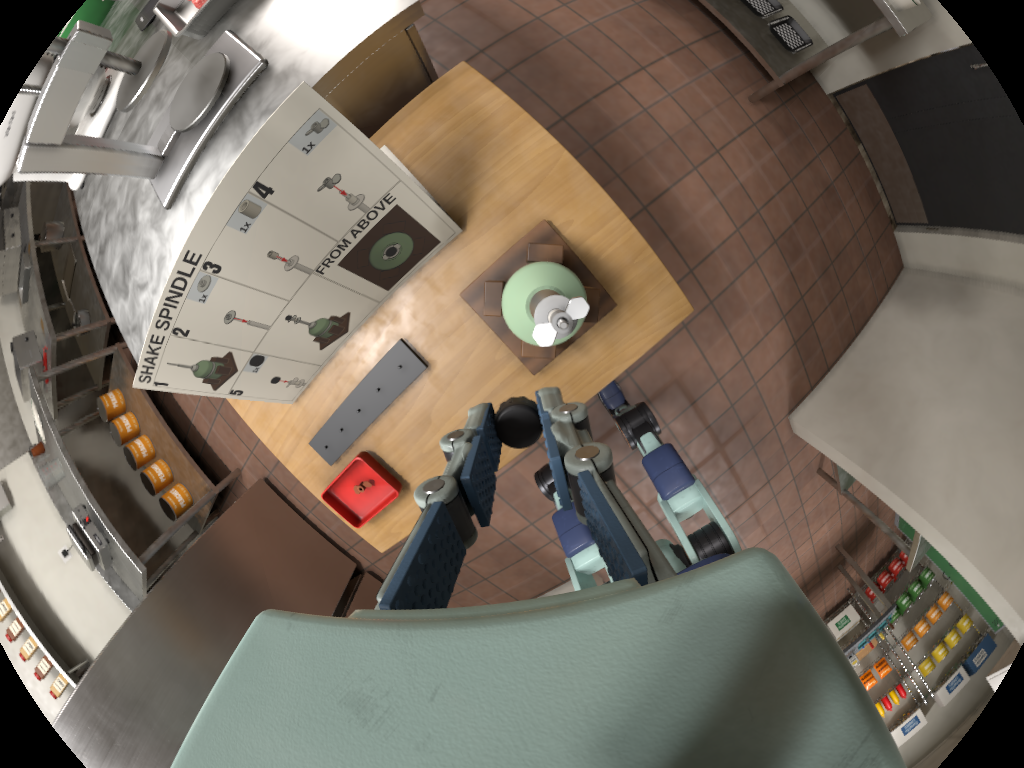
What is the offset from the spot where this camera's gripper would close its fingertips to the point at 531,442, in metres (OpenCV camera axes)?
(0.007, 0.006, 0.008)

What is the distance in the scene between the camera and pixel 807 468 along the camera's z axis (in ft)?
4.73

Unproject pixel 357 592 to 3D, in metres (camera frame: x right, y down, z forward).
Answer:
(-0.822, 1.109, 1.480)

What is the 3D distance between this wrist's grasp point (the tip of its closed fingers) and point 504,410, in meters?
0.01

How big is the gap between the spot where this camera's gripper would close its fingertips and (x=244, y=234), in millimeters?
332

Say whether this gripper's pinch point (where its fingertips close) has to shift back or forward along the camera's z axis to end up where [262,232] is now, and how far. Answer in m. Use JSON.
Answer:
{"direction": "forward", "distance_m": 0.095}

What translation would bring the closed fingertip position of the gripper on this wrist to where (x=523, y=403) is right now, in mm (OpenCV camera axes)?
(2, -14, 5)

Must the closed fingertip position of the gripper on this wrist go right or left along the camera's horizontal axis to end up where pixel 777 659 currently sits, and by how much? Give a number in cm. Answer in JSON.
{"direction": "right", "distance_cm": 2.5}

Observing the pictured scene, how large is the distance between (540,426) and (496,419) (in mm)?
23

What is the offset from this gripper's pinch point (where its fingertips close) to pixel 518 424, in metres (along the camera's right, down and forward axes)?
(0.000, -0.003, 0.005)

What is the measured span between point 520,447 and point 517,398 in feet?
0.08

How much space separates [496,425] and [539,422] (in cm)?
2.2

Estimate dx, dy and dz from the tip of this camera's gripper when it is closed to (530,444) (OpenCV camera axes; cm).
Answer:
(0.6, 0.7, 0.8)

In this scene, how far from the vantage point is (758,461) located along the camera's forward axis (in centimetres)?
142.0

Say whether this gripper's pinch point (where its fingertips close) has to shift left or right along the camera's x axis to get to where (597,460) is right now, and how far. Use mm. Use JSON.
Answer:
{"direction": "right", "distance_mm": 23}

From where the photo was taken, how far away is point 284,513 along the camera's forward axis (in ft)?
4.76

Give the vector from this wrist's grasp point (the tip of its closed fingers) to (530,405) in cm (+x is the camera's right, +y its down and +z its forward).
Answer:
(0.6, -1.3, 0.6)

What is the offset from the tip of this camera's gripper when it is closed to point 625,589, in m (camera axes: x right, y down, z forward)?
(0.014, 0.008, -0.124)

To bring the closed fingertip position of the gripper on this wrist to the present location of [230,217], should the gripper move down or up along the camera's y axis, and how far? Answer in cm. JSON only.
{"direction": "up", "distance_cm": 18.2}

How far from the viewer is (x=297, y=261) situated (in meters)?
0.32
